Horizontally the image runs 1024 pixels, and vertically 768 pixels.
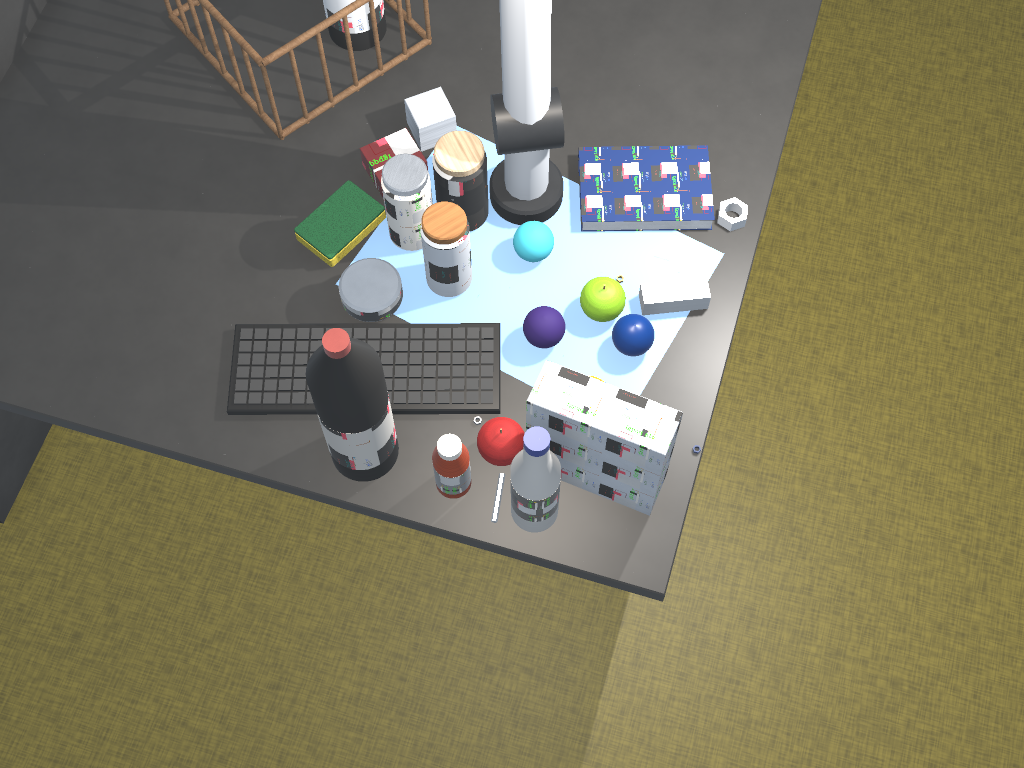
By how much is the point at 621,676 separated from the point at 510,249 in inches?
31.73

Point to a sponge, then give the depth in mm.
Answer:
(340, 223), 1862 mm

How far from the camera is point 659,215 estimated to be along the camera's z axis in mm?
1868

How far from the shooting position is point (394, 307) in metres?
1.816

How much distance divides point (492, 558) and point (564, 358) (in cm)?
65.7

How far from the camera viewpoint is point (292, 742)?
2218mm

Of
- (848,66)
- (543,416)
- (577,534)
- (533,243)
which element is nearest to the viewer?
(543,416)

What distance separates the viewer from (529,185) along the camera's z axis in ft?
6.019

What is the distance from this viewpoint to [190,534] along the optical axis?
237.4cm

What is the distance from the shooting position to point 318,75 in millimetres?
2007

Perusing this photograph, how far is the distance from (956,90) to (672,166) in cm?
116.3

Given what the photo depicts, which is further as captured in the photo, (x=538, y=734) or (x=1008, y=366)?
(x=1008, y=366)

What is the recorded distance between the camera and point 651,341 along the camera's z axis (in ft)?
5.805

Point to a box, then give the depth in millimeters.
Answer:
(604,435), 1545 millimeters

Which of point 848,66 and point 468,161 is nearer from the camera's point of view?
point 468,161

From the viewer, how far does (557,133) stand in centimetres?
172.6

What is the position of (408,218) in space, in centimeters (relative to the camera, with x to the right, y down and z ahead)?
(-13.8, -22.1, 179.2)

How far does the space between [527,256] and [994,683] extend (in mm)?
1124

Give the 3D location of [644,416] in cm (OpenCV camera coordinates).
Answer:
(15.2, 3.7, 154.3)
